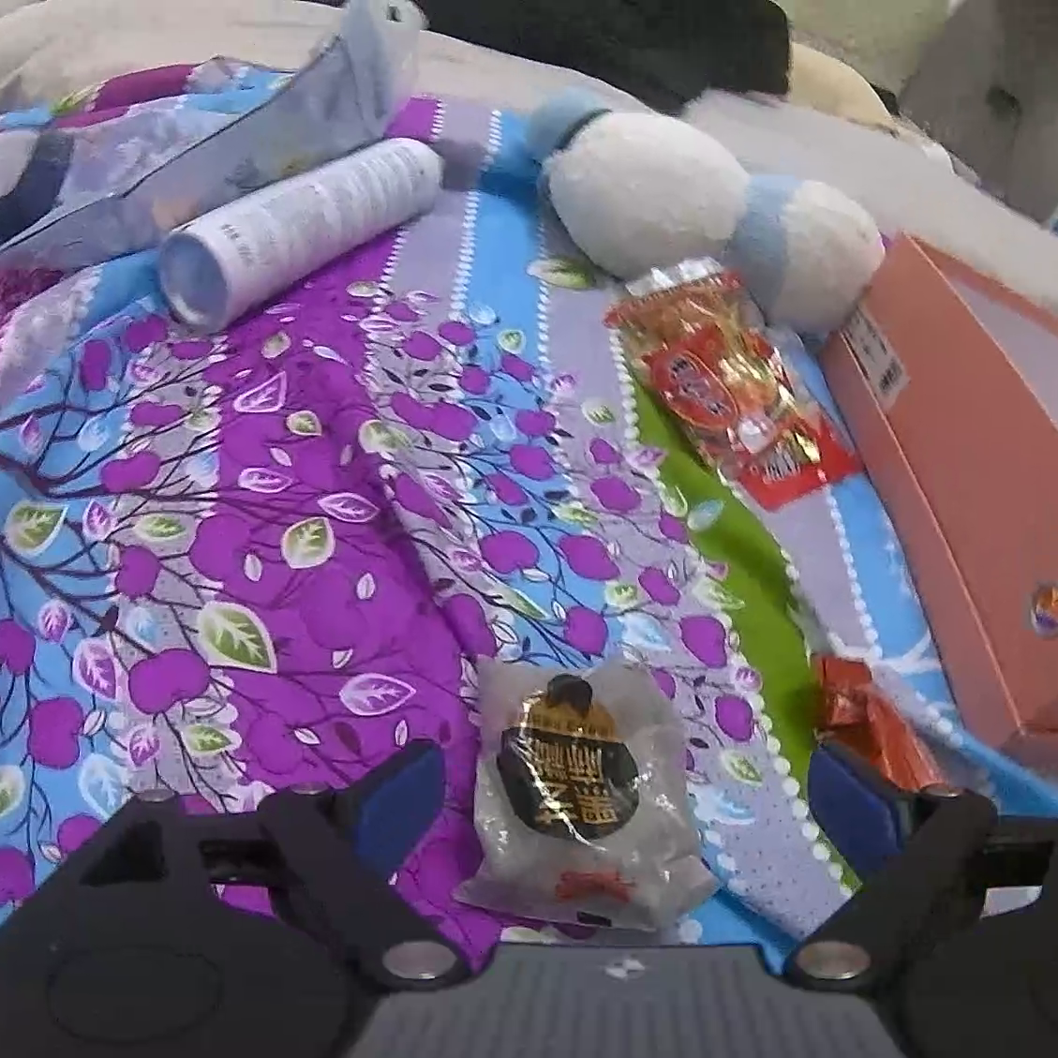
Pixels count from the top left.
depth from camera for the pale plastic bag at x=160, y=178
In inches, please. Roughly 9.5 inches.
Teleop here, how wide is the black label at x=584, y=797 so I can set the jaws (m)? Roughly 0.034 meters.
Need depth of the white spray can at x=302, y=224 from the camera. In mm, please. Around 300 millimeters.
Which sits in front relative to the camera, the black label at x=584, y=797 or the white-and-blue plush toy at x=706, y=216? The black label is nearer.
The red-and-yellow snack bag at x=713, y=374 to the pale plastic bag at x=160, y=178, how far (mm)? Roughly 312 millimeters.
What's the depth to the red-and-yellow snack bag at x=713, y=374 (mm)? 366 millimeters from the camera.
